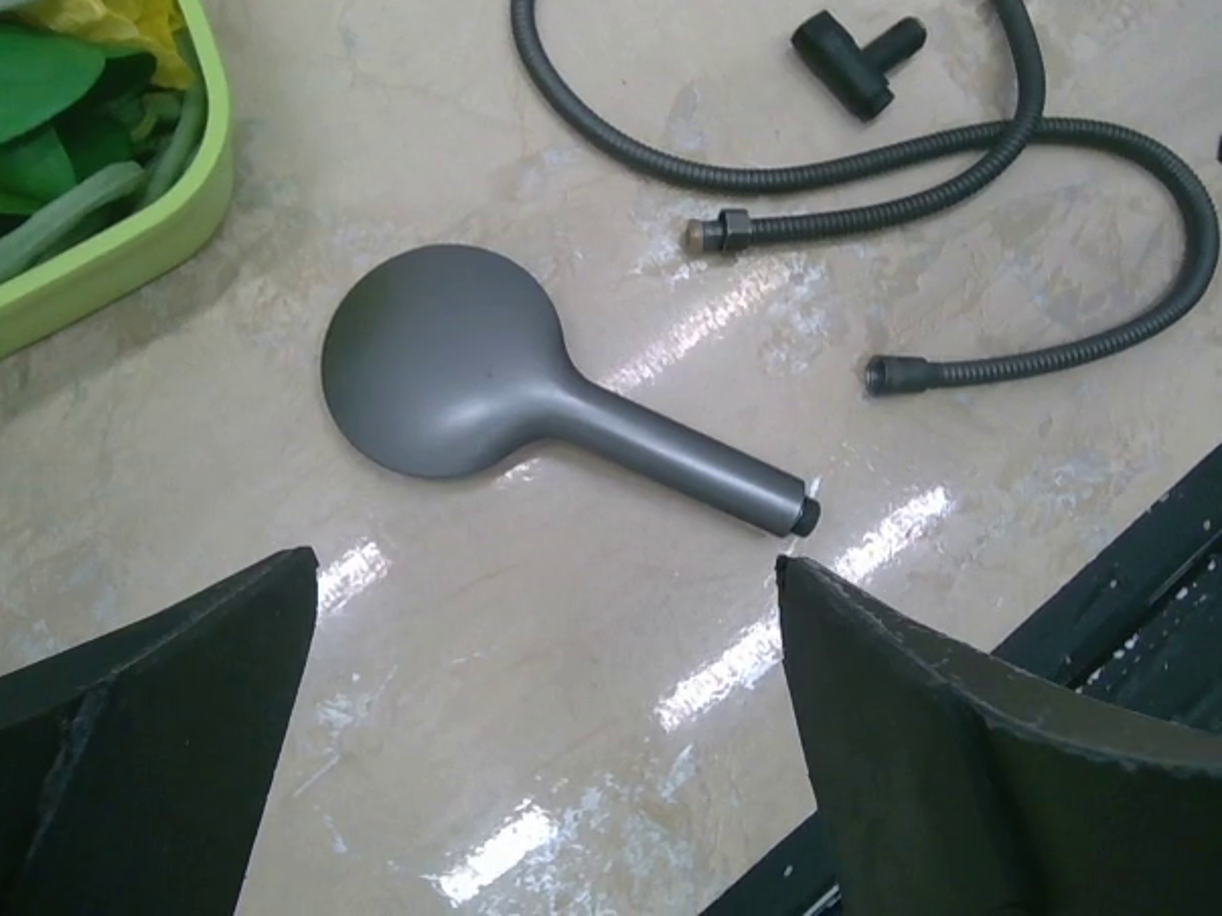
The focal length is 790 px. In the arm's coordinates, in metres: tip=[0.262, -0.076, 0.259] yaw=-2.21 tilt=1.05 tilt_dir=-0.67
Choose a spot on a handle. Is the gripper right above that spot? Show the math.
Handle: at (606, 424)
Where the gripper would land: (540, 587)
Offset right in the picture ≈ 0.031 m
Offset up in the picture ≈ 0.074 m
Picture right, in the arm's axes = (cos(yaw), sin(yaw)) = (cos(-2.21), sin(-2.21)) = (-0.597, -0.803)
Picture up, in the arm's axes = (-sin(yaw), cos(yaw)) = (0.803, -0.597)
Move = offset right · picture right + offset up · picture up = 0.031 · (-0.597, -0.803) + 0.074 · (0.803, -0.597) = (0.041, -0.069) m
Target = tip + move = (0.262, -0.076) + (0.041, -0.069) = (0.303, -0.145) m
Distance to move = √(0.041² + (-0.069)²) = 0.080 m
Lined up (within 0.02 m)? 0.080 ≥ 0.02, so no
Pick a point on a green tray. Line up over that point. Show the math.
Green tray: at (157, 238)
Where the gripper would land: (540, 587)
Offset right in the picture ≈ -0.171 m
Offset up in the picture ≈ 0.150 m
Picture right, in the arm's axes = (cos(yaw), sin(yaw)) = (cos(-2.21), sin(-2.21)) = (-0.597, -0.803)
Picture up, in the arm's axes = (-sin(yaw), cos(yaw)) = (0.803, -0.597)
Move = offset right · picture right + offset up · picture up = -0.171 · (-0.597, -0.803) + 0.150 · (0.803, -0.597) = (0.223, 0.048) m
Target = tip + move = (0.262, -0.076) + (0.223, 0.048) = (0.485, -0.028) m
Distance to move = √(0.223² + 0.048²) = 0.228 m
Already lined up (within 0.02 m)? 0.228 ≥ 0.02, so no
